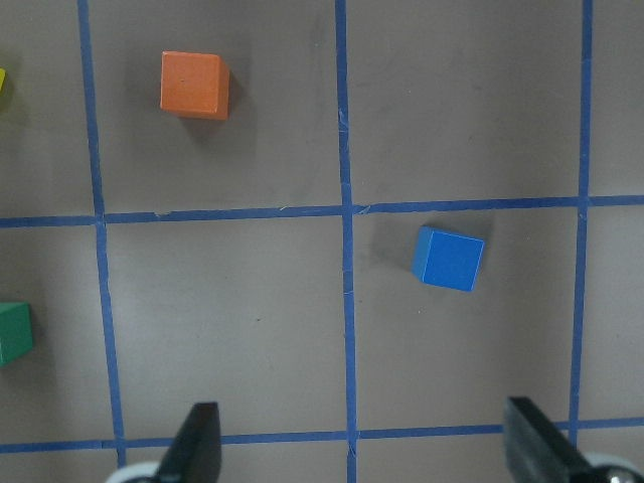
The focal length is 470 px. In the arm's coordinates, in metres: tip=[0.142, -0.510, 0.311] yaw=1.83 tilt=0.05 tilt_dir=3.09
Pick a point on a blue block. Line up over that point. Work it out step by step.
Blue block: pixel (448, 257)
Going straight down, the gripper lands at: (332, 279)
Error right in the image ≈ 0.105 m
Error up in the image ≈ 0.024 m
Image right, in the arm's axes = (cos(yaw), sin(yaw)) = (cos(1.83), sin(1.83)) = (-0.256, 0.967)
Image up, in the arm's axes = (-sin(yaw), cos(yaw)) = (-0.967, -0.256)
Move = error right · image right + error up · image up = 0.105 · (-0.256, 0.967) + 0.024 · (-0.967, -0.256) = (-0.050, 0.095) m
Goal = tip + move = (0.142, -0.510) + (-0.050, 0.095) = (0.092, -0.415) m
Distance to move = √((-0.050)² + 0.095²) = 0.107 m
Lined up already (within 0.02 m)? 0.107 ≥ 0.02, so no
